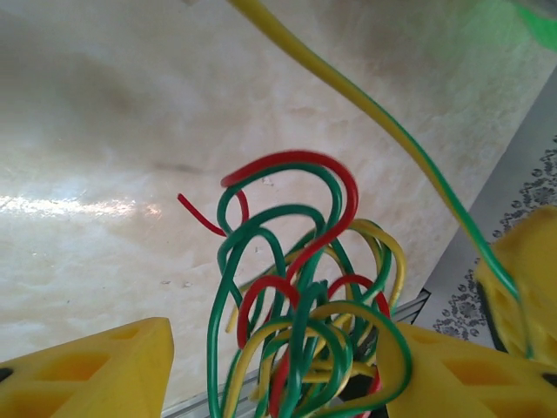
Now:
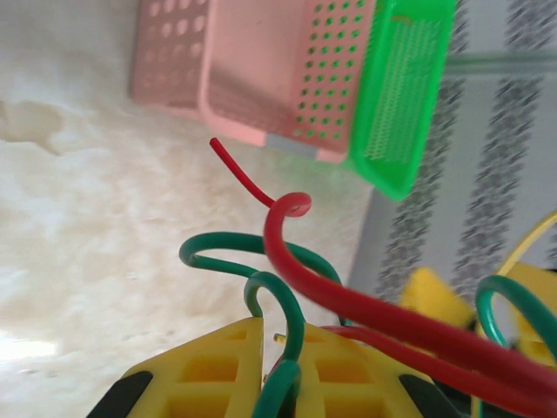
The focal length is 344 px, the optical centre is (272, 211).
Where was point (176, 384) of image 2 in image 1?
on the gripper
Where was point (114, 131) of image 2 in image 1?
out of view
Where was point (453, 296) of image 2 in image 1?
moved
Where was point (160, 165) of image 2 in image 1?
[317, 27]
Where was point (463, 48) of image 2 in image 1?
out of view
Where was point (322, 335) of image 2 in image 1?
on the gripper
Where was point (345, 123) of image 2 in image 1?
out of view
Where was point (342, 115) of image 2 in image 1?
out of view
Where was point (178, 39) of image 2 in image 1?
out of view
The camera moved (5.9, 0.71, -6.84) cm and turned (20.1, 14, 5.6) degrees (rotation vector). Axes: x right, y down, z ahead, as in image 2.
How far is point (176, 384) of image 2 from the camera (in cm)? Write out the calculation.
Match in image 1: it moves with the camera, so can't triangulate
Depth ≈ 6.1 cm
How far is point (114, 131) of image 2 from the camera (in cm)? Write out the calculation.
Match in image 1: out of view, so can't triangulate
Depth ≈ 23.5 cm
